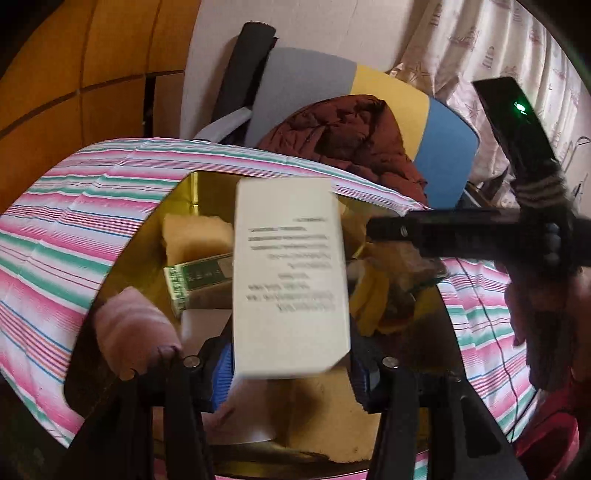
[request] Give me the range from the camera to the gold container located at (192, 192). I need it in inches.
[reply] 10.0 in
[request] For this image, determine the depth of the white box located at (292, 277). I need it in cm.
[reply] 10.1 cm
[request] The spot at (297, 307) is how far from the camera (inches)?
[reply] 3.8 in
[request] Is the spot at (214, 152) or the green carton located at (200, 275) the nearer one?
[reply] the green carton located at (200, 275)
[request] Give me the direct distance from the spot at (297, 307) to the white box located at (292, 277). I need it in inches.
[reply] 0.5 in
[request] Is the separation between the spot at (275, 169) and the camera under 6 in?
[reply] no
